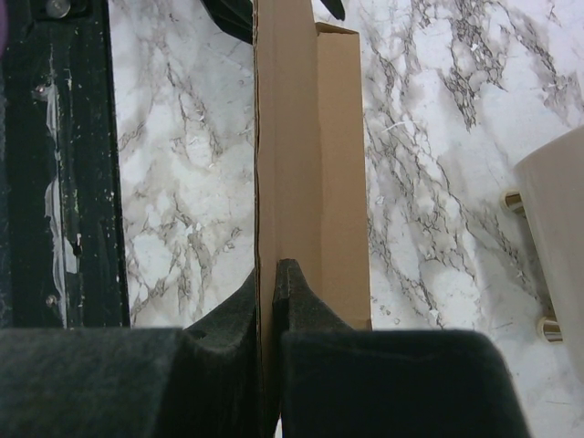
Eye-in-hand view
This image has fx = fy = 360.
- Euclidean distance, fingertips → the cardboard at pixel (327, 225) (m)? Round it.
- 0.07 m
